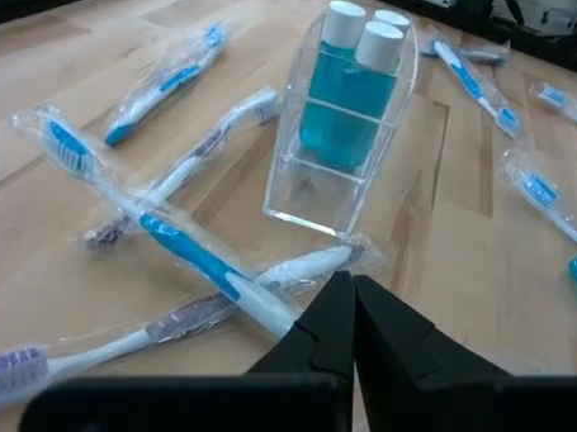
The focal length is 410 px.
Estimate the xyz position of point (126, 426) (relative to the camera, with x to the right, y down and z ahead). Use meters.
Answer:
(-0.015, 0.019, 0.037)

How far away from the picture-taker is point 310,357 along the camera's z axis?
6.3 cm

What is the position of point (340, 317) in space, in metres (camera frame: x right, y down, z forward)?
(0.010, 0.020, 0.079)

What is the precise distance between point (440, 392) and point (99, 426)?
0.04 meters

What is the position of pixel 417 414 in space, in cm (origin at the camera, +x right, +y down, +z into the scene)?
(1.8, 2.8, 5.7)

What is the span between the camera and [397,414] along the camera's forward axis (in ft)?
0.22

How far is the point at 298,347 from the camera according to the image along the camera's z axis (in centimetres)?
6.7

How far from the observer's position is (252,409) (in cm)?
3.6

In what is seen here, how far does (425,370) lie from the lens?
0.193 ft

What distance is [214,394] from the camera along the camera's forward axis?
0.118 ft

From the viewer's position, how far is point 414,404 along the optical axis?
0.189ft

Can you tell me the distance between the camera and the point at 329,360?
0.206 ft

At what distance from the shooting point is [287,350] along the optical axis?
0.07 metres
